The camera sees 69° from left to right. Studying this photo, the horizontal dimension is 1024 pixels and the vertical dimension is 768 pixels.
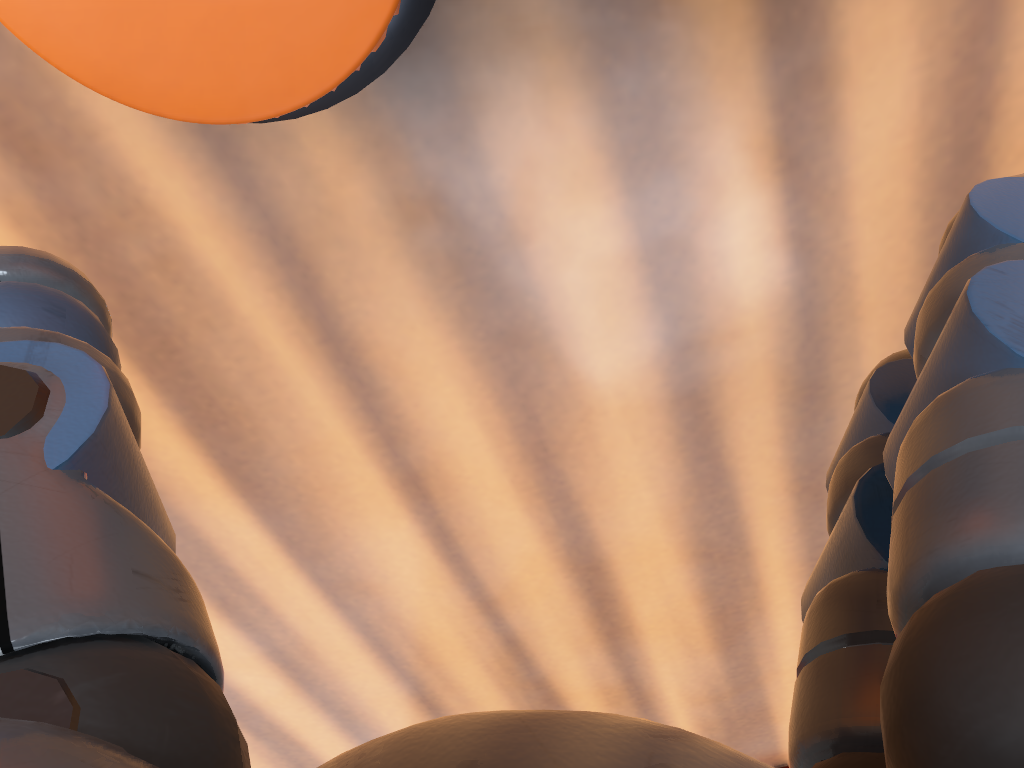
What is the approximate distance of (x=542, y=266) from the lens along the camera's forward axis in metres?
0.200

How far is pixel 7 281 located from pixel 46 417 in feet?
0.110

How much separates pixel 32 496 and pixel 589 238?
0.498ft

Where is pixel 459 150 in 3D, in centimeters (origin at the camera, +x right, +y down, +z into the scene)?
(-1.3, -5.6, 17.9)

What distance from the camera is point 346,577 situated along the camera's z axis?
0.919 ft

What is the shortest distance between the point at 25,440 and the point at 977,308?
0.300 feet

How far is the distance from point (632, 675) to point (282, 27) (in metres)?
0.308

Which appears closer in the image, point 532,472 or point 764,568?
point 532,472

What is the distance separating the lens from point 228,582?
0.278 metres

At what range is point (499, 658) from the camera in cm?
32.1

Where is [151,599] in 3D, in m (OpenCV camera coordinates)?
(-0.031, 0.018, 0.064)

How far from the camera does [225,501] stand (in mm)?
251

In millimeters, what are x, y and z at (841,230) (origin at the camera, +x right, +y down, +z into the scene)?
(87, -41, 198)

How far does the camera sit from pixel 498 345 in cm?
21.6

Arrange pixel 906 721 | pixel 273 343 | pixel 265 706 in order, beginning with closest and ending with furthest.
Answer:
pixel 906 721, pixel 273 343, pixel 265 706

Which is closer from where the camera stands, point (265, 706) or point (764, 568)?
point (764, 568)

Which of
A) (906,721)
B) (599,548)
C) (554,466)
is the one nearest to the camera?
(906,721)

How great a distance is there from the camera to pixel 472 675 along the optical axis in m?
0.328

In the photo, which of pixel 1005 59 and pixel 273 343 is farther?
pixel 273 343

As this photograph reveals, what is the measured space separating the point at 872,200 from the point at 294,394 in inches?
6.64

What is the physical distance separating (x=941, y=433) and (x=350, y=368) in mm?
175

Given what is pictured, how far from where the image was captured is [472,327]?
212mm

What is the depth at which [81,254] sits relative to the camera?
19.1 cm
